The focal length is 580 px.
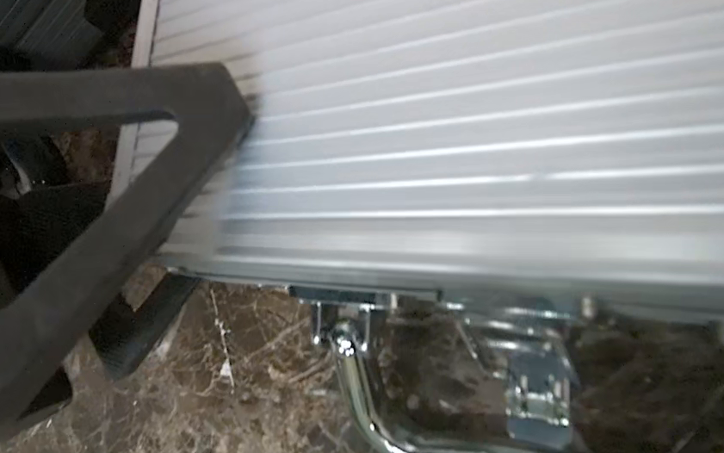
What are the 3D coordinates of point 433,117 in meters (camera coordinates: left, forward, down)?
(-0.012, 0.104, -0.018)

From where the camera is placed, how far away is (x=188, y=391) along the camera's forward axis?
0.686 feet

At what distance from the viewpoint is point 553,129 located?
0.092 metres

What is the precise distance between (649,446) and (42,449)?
24.6 centimetres

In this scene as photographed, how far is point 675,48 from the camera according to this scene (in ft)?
0.278

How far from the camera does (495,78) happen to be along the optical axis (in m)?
0.099

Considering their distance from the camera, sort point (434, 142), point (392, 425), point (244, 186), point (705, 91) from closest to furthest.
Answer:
point (705, 91)
point (434, 142)
point (244, 186)
point (392, 425)

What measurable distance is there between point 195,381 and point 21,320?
116mm

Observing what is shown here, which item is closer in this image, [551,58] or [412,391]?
[551,58]

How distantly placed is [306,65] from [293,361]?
0.320 ft

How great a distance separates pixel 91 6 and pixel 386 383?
204mm

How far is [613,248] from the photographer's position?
8.4 centimetres

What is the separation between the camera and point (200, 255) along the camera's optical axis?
0.132 m

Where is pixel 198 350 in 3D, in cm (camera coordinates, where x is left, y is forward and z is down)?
(6.1, 21.1, 4.3)

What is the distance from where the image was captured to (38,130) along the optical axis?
11.4 centimetres

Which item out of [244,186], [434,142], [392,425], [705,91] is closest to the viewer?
[705,91]

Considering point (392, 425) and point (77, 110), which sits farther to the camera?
point (392, 425)

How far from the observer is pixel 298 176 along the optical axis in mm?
119

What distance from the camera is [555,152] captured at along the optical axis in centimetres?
9.1

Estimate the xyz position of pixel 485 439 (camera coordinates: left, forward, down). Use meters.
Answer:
(-0.031, 0.149, 0.050)

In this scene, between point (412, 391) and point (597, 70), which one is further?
point (412, 391)

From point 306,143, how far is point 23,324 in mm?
62
